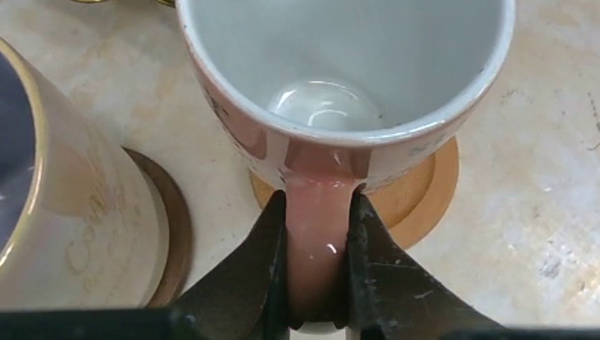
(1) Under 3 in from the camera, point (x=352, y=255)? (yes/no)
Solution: no
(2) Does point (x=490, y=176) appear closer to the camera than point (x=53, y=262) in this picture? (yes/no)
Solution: no
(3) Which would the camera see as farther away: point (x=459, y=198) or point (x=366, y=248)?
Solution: point (x=459, y=198)
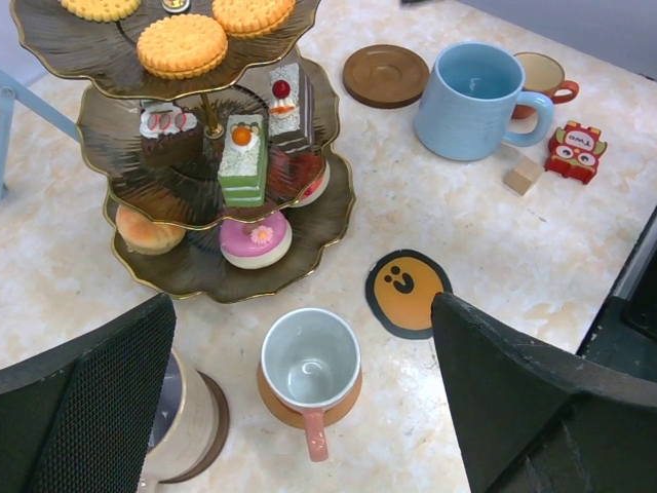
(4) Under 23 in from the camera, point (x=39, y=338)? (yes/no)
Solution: yes
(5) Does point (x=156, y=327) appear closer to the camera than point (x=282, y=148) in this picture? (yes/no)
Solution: yes
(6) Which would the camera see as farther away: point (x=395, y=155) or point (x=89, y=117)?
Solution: point (x=395, y=155)
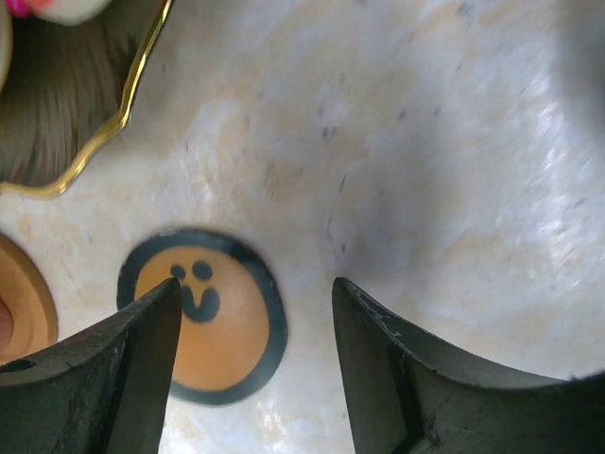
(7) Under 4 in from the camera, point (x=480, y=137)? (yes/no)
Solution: no
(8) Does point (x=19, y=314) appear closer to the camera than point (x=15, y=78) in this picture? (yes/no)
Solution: no
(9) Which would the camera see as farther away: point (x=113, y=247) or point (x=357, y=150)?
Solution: point (x=113, y=247)
